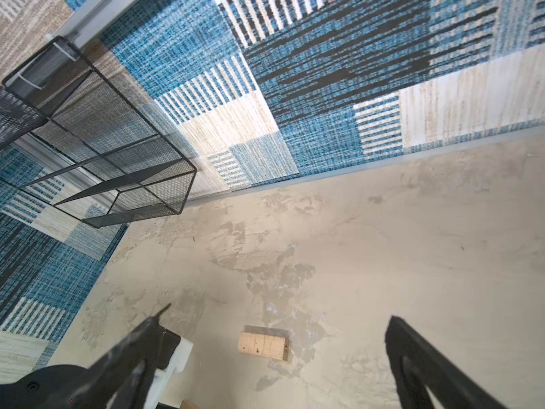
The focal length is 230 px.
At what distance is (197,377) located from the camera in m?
0.358

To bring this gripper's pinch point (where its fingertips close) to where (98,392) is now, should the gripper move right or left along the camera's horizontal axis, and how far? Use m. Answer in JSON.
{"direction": "left", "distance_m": 0.047}

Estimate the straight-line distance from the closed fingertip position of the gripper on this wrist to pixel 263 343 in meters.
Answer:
0.265

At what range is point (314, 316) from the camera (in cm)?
32.9

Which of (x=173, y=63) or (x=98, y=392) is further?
(x=173, y=63)

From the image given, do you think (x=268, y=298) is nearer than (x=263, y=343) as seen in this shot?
No

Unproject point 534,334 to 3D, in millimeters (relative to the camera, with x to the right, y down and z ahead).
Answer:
(258, 120, 226)

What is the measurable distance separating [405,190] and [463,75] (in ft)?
0.555

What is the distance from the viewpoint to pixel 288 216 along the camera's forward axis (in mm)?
456

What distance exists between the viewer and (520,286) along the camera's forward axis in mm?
249

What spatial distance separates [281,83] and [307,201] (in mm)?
206

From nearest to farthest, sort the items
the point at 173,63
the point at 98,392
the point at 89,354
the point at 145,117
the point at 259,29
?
1. the point at 98,392
2. the point at 259,29
3. the point at 173,63
4. the point at 145,117
5. the point at 89,354

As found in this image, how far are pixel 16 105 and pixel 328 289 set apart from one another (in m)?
0.495

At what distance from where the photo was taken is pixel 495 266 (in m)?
0.269

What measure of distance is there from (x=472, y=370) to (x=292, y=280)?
22.4 centimetres

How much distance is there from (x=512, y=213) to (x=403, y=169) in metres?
0.148

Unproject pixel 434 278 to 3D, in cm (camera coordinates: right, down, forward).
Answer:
(20.3, 8.7, 28.9)

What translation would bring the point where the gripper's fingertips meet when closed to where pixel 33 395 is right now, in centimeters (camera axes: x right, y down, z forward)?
(-14.8, 6.2, 5.0)

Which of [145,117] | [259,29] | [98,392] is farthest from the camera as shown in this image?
[145,117]

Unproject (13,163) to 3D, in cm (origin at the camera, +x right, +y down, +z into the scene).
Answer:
(-66.3, -10.0, 59.2)

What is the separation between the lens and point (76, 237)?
0.687 m

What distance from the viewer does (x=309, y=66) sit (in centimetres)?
36.0

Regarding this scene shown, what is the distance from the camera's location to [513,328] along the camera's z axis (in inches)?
9.25

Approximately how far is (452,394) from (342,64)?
383mm

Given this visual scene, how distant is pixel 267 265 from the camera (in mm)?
415

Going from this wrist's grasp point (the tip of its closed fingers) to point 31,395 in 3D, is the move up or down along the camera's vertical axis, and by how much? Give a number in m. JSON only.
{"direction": "down", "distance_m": 0.061}

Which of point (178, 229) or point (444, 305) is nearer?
point (444, 305)
